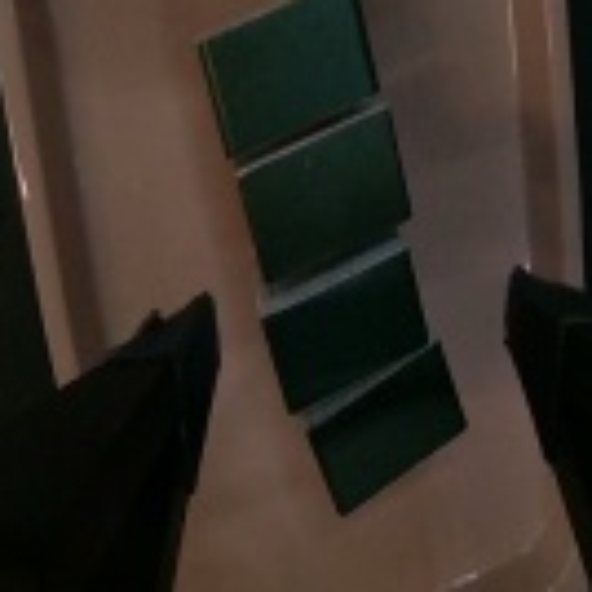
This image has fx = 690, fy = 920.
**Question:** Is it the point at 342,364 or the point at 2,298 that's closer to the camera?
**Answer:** Of the point at 342,364 and the point at 2,298, the one in front from the camera's view is the point at 342,364.

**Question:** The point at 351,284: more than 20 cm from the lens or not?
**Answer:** Nope.

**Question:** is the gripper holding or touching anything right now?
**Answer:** No, the jaws are open and not holding anything.

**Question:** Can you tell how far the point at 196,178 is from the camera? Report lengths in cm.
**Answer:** The depth of the point at 196,178 is 19.6 cm.

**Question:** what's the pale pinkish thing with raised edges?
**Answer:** It looks like a shallow tray or bin.

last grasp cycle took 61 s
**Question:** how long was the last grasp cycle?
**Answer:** 61 s

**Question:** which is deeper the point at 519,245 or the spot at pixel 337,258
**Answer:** In this photo, of the point at 519,245 and the spot at pixel 337,258, the more distant one is the point at 519,245.

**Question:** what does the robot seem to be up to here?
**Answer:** It seems to be lining up to pick up dark green rectangular pieces.

